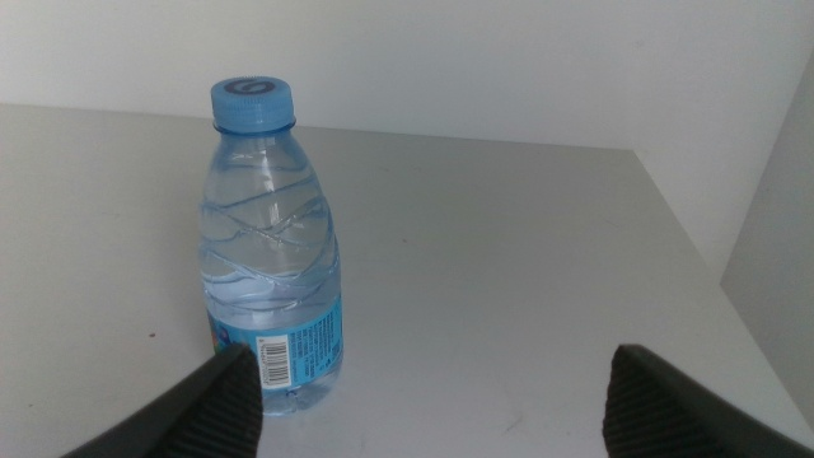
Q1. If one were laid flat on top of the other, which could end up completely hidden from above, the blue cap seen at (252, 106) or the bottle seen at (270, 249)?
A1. the blue cap

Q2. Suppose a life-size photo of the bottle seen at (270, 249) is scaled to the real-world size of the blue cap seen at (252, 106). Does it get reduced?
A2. yes

